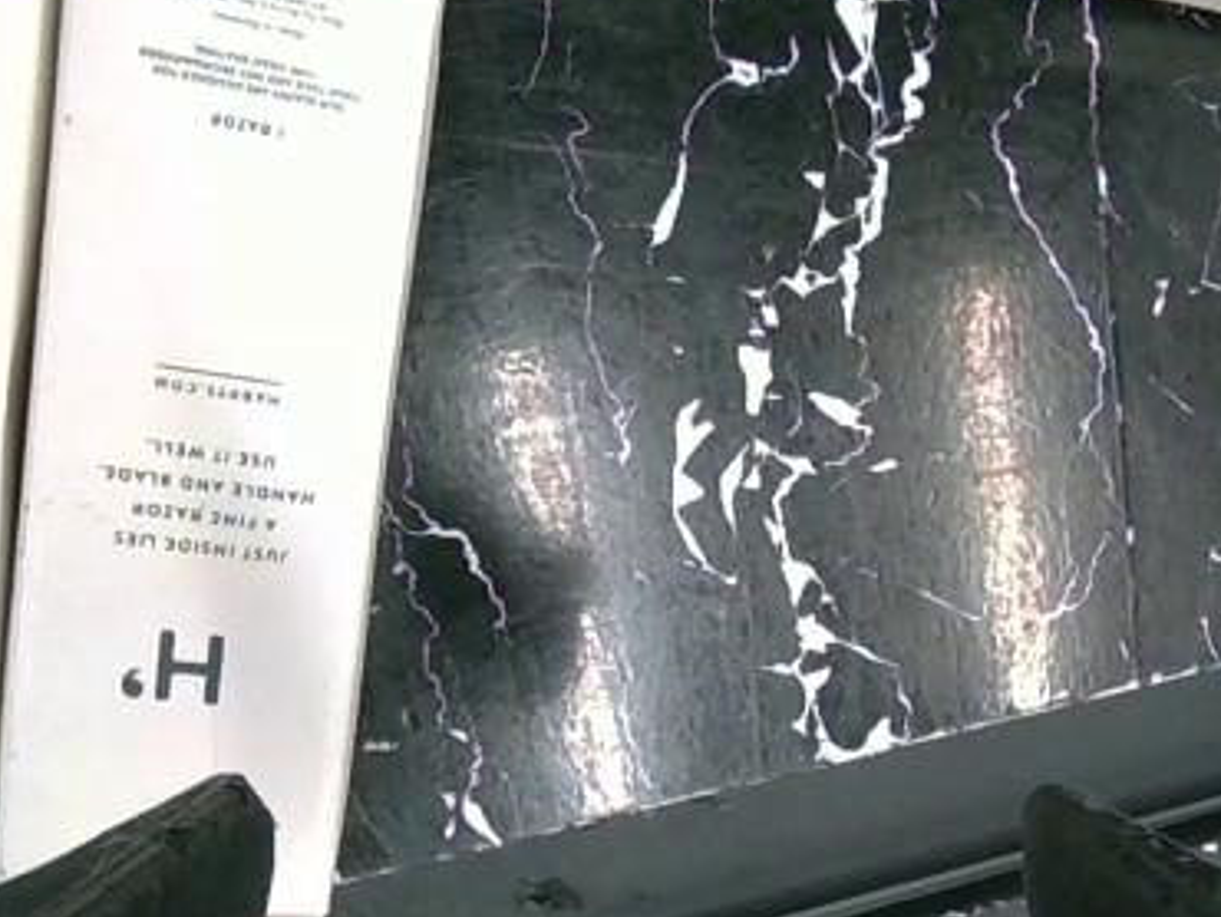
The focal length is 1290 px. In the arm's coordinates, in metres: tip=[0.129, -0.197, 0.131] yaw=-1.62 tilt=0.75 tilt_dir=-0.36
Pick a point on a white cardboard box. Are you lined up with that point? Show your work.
White cardboard box: at (245, 67)
Spot straight below the gripper: (499, 647)
Offset right in the image ≈ -0.045 m
Offset up in the image ≈ 0.101 m
Image right, in the arm's axes = (cos(yaw), sin(yaw)) = (cos(-1.62), sin(-1.62)) = (-0.049, -0.999)
Image up, in the arm's axes = (-sin(yaw), cos(yaw)) = (0.999, -0.049)
Move = offset right × image right + offset up × image up = -0.045 × (-0.049, -0.999) + 0.101 × (0.999, -0.049) = (0.103, 0.040) m
New position = tip + move = (0.129, -0.197) + (0.103, 0.040) = (0.232, -0.157) m
Length of the move = √(0.103² + 0.040²) = 0.110 m
Lined up (within 0.02 m)? 0.110 ≥ 0.02, so no
